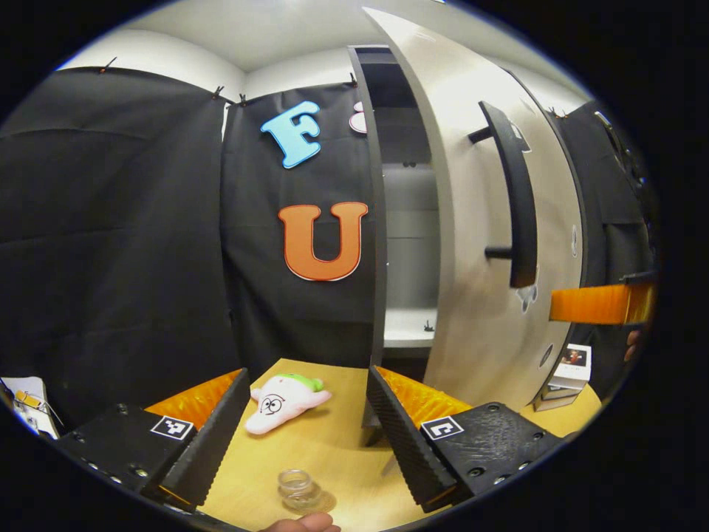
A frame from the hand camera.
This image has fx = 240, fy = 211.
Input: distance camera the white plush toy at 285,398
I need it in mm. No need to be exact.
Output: 433 mm.
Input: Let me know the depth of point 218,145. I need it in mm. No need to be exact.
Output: 714 mm.
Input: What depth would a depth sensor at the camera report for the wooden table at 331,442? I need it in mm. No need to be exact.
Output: 386 mm.
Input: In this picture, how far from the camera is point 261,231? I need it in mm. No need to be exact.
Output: 790 mm.
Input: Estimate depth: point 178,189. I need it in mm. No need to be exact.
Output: 597 mm.
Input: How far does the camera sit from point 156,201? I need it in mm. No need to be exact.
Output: 532 mm.
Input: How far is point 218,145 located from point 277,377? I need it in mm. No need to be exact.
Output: 958 mm.
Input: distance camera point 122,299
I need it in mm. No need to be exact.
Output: 446 mm.
